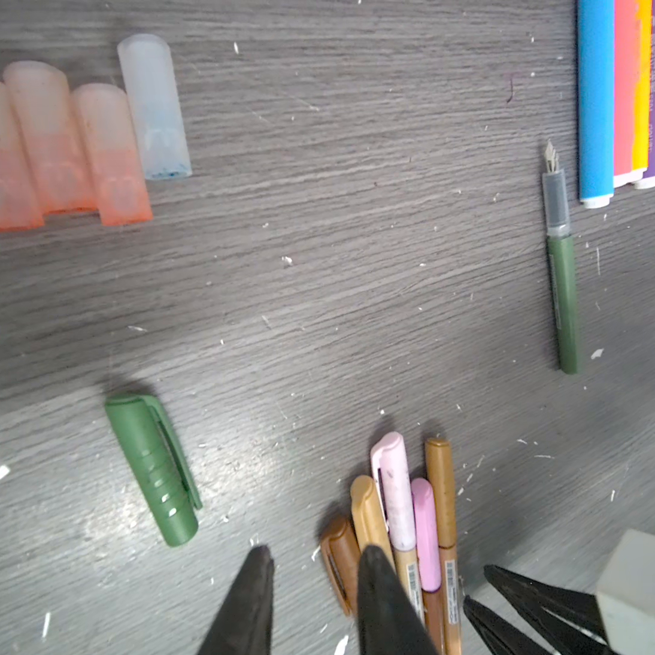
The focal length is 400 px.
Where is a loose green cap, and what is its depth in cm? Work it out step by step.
Location: (152, 469)
Edges: (126, 393), (193, 536)
Size in the image = √((193 - 126)² + (536 - 393)²) = 158 px
True size ≈ 5.8 cm
Distance = focal length · true size / size in the image = 400 · 5.8 / 158 = 14.7 cm
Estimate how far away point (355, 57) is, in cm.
16.0
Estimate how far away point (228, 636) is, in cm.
6.6
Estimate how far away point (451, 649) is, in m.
0.23
